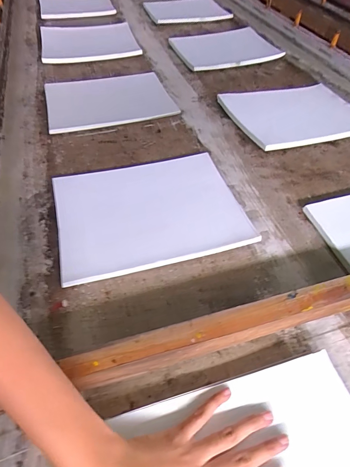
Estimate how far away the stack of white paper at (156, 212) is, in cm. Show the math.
Opposite edges: (60, 269), (261, 236)
Actual span ~ 32.2 cm
Span in the image = sqrt((261 - 60)**2 + (269 - 236)**2) = 204 px
Focal length ~ 310 px
Distance = focal length * actual span / span in the image = 310 * 32.2 / 204 = 48.9 cm
